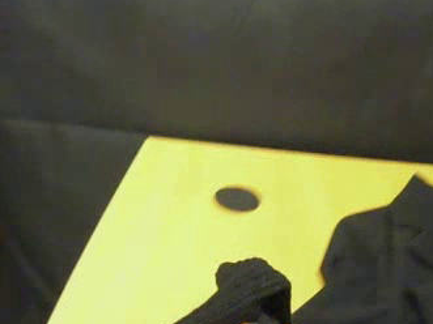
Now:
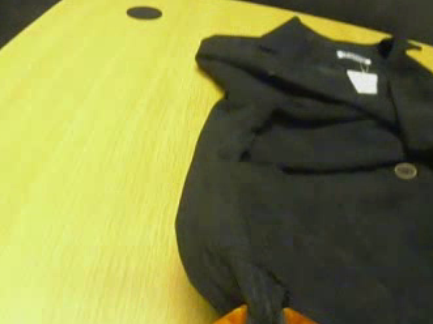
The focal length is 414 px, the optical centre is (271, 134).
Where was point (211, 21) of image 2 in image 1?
[322, 199]
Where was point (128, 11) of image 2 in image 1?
[217, 195]
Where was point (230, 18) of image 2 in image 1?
[341, 190]
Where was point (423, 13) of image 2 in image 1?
out of view
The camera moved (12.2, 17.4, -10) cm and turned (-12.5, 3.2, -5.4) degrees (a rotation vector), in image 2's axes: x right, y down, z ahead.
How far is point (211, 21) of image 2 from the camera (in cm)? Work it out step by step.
Match in image 1: (322, 199)
Lens distortion: too large to triangulate
Estimated depth ~ 59.9 cm
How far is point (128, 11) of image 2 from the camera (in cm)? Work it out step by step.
Match in image 1: (217, 195)
Lens distortion: too large to triangulate
Estimated depth ~ 56.3 cm
